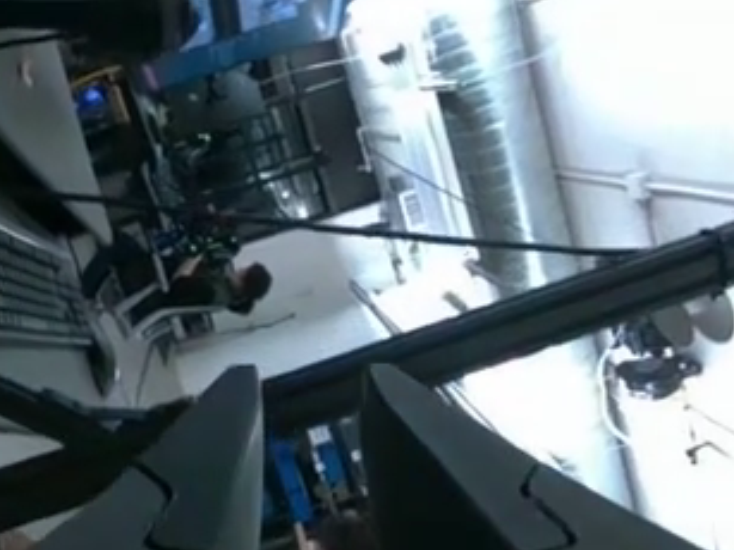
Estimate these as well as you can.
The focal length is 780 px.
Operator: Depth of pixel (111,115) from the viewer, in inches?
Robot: 131.5
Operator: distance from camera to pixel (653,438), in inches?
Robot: 182.0
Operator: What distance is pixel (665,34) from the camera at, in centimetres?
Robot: 371.2
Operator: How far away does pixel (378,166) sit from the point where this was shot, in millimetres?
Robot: 5368
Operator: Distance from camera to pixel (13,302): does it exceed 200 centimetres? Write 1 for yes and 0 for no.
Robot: 0
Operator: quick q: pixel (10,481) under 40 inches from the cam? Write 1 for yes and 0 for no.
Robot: 1
